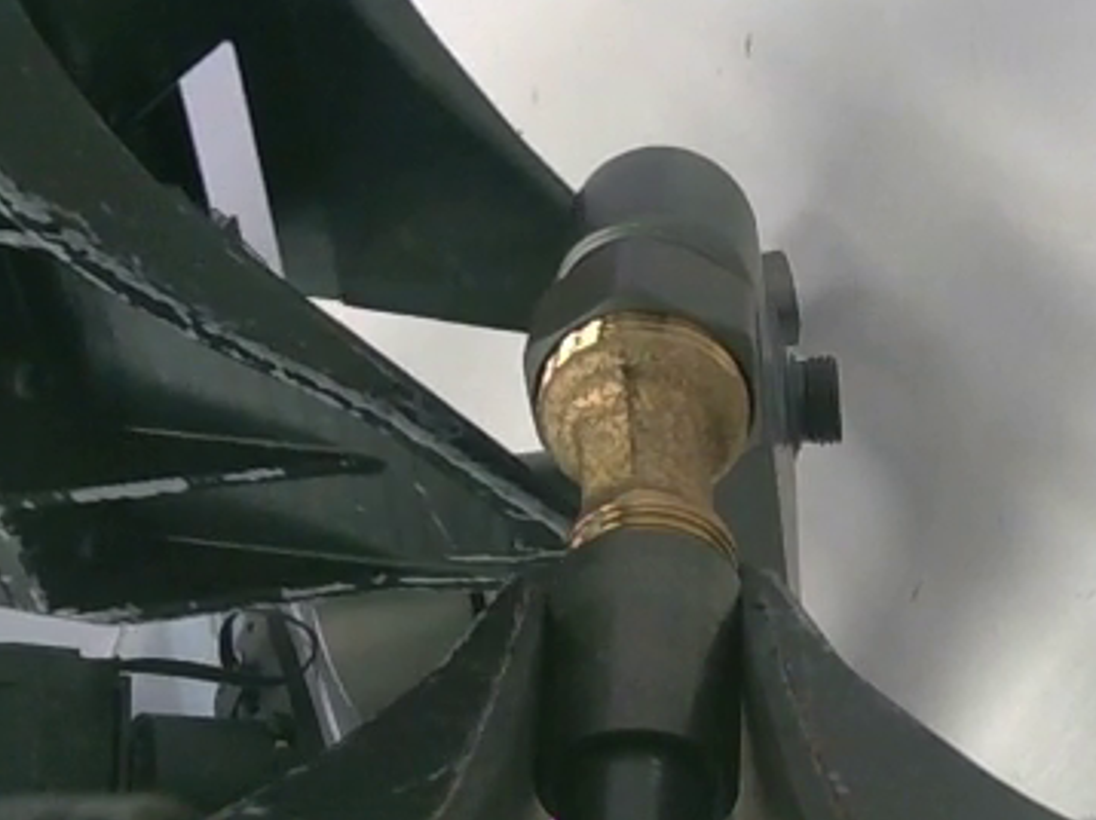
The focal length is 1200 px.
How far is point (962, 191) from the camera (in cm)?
27.2
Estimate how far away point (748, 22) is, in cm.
35.5
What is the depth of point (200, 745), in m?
0.463
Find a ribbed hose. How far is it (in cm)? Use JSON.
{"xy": [635, 812], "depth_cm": 10.5}
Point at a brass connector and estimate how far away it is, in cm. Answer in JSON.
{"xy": [641, 399], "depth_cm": 13.8}
